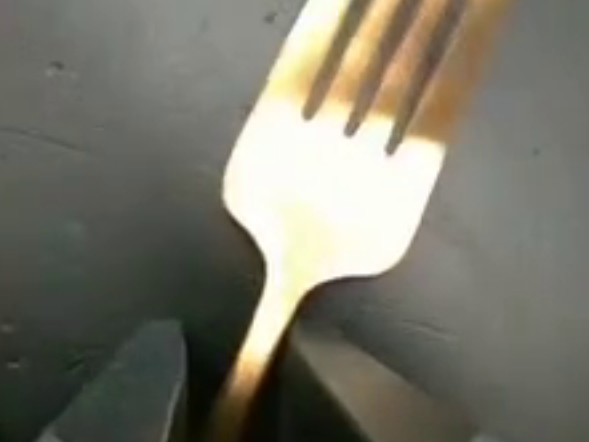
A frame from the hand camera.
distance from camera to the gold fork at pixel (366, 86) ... 0.108 meters
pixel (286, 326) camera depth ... 0.106 meters
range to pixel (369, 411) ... 0.081 meters
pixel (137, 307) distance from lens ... 0.105 meters
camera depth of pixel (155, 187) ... 0.106 meters
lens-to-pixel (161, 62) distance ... 0.107 meters
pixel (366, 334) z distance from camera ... 0.108 meters
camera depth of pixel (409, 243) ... 0.109 meters
